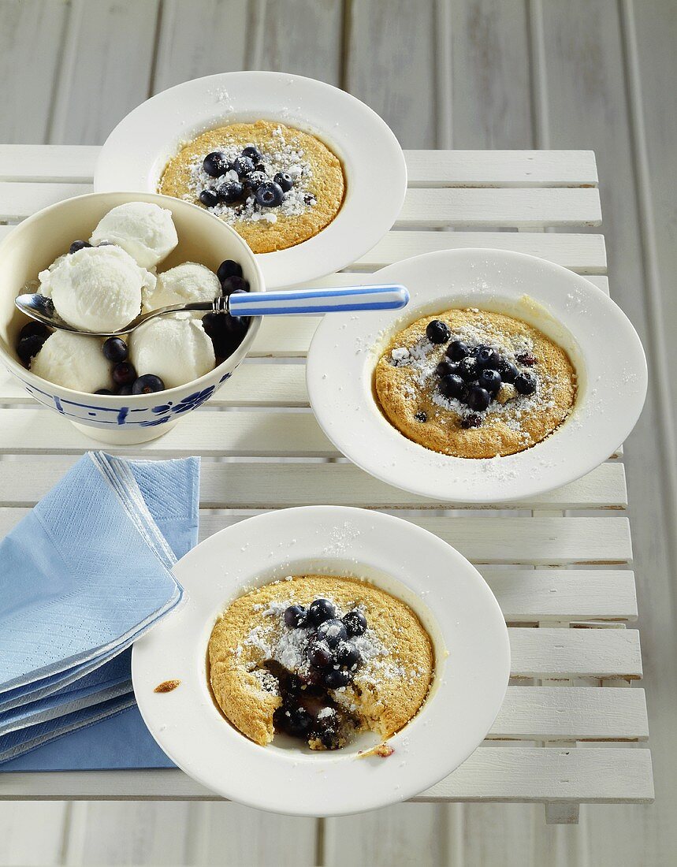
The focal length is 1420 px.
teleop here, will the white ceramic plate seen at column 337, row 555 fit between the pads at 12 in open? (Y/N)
Y.
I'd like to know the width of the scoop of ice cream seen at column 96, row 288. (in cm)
Around 7.0 cm, I'd say.
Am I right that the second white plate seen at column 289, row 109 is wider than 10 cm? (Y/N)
Y.
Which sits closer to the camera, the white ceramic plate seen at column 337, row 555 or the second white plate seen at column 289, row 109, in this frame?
The white ceramic plate sits closer.
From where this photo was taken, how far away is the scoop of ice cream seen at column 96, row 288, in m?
Roughly 0.861 m from the viewpoint.
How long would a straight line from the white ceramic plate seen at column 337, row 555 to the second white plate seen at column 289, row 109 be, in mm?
404 mm
